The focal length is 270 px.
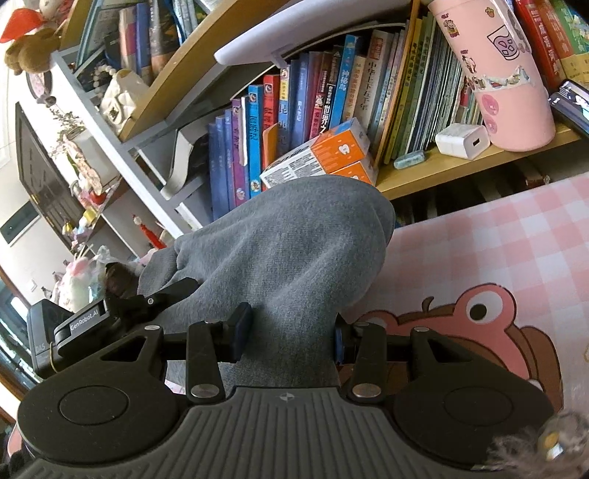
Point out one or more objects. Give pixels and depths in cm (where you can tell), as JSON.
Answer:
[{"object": "white charger", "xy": [464, 142], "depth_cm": 21.1}, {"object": "pink tumbler", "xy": [501, 70]}]

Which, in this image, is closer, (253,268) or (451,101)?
(253,268)

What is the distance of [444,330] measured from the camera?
6.32 inches

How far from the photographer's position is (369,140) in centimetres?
31.5

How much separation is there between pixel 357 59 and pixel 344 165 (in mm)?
134

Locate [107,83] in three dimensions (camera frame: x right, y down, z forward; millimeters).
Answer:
(-327, -300, 364)

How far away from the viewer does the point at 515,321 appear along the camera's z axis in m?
0.124

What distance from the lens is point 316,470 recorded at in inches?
1.37

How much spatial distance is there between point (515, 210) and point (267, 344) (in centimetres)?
24.1

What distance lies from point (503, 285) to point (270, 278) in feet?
0.540

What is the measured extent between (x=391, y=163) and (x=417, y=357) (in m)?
0.307

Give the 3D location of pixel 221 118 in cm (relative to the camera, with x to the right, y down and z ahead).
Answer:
(-9.8, -19.8, 39.0)

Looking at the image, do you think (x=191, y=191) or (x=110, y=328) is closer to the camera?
(x=110, y=328)

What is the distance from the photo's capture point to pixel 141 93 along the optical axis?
35.0 cm

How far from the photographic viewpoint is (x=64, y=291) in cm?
53.5

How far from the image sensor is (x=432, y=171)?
253 millimetres

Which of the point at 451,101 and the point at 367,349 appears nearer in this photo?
the point at 367,349

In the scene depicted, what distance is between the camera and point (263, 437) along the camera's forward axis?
43 mm
